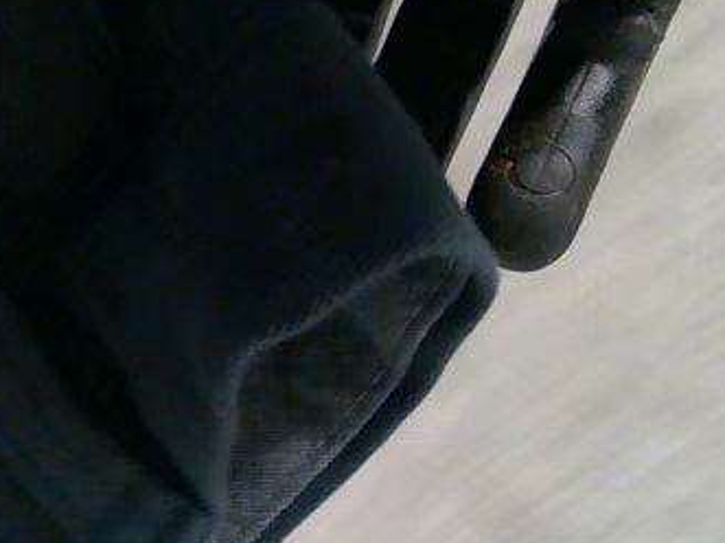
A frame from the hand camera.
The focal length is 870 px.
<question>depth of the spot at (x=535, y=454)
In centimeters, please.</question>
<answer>Somewhere near 56.8 centimeters.</answer>
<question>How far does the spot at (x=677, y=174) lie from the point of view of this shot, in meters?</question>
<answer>About 0.549 meters from the camera.</answer>
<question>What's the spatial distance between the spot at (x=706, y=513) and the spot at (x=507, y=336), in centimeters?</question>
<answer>That's roughly 15.6 centimeters.</answer>
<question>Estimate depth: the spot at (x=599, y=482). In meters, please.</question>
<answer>The camera is 0.562 meters from the spot at (x=599, y=482).</answer>
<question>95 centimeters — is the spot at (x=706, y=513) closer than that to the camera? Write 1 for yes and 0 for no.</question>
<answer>1</answer>
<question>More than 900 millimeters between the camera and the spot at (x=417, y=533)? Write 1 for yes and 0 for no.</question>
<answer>0</answer>
